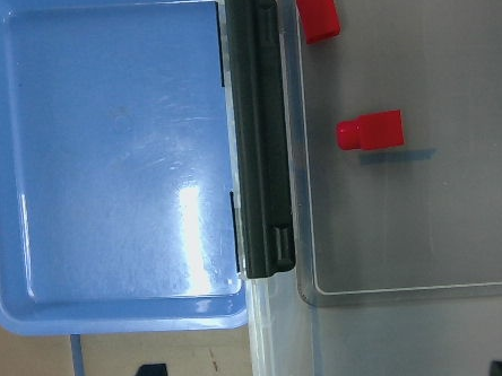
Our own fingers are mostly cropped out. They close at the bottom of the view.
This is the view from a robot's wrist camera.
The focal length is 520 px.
Distance from the claw tips to the lid at (98, 124) is estimated at 0.414 m.
